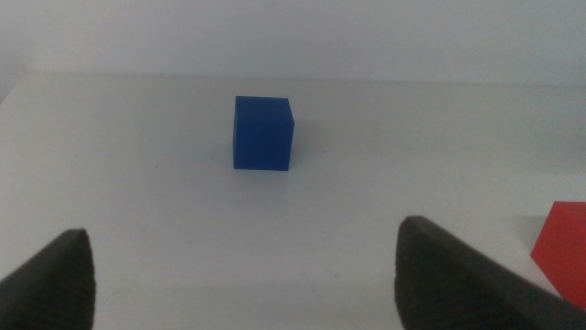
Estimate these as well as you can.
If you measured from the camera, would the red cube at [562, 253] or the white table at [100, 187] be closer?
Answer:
the red cube
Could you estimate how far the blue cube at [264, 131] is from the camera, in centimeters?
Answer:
43.9 cm
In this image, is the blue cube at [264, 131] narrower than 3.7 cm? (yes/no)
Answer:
no
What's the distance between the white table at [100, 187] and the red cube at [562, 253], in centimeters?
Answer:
35.2 cm
